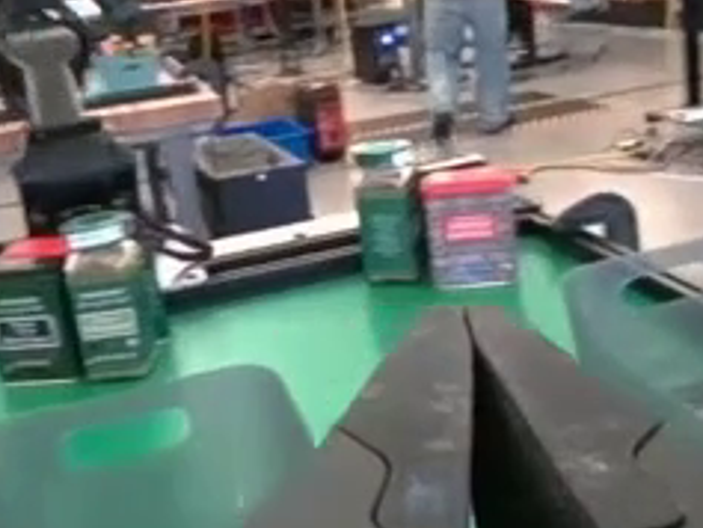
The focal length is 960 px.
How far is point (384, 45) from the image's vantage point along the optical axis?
4811mm

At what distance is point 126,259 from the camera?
0.655 meters

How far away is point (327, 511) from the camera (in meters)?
0.064

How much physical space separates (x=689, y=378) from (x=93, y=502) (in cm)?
30.2

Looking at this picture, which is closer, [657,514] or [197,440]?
[657,514]

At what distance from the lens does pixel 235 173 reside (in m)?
2.708

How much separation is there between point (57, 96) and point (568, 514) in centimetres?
66.5

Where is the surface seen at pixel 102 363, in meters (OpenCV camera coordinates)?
(-0.171, 0.067, 0.665)

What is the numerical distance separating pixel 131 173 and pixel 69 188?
0.157ft

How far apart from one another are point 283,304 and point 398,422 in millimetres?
691

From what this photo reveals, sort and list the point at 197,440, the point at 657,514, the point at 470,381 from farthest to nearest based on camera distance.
the point at 197,440 > the point at 470,381 > the point at 657,514

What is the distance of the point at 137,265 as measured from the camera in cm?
65.9

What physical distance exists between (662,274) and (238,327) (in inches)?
12.90

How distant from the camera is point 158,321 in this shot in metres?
0.714

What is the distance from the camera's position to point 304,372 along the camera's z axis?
64.3 cm

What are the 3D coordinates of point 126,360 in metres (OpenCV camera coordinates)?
(-0.155, 0.065, 0.666)

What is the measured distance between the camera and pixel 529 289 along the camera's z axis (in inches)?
28.47

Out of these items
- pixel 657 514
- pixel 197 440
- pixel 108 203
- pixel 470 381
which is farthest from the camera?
pixel 108 203

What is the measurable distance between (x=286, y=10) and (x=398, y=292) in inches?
167.94

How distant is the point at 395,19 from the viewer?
188.46 inches

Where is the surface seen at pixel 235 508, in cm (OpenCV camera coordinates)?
(-5.4, 11.3, 45.8)
